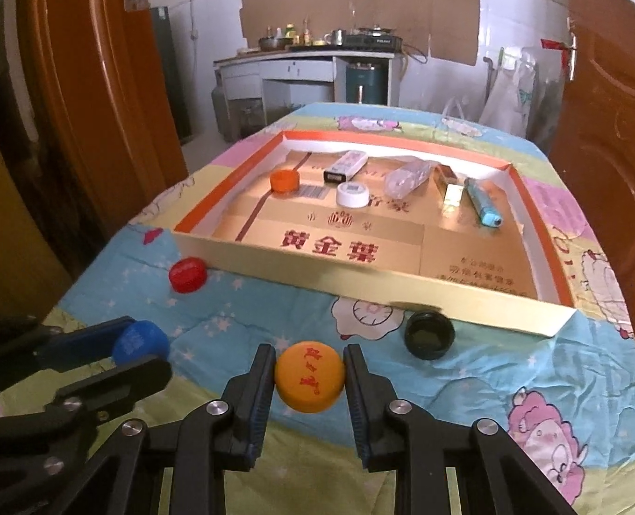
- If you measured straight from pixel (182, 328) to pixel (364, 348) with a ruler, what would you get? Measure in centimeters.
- It comes to 12.1 cm.
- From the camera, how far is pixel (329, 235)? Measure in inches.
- Close to 9.1 in.
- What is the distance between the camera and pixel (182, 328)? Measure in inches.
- 7.0 in.
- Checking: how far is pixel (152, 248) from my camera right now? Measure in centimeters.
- The depth is 24.1 cm.
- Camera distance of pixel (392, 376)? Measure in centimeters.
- It's 14.6 cm away.
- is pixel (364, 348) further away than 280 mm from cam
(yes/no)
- no
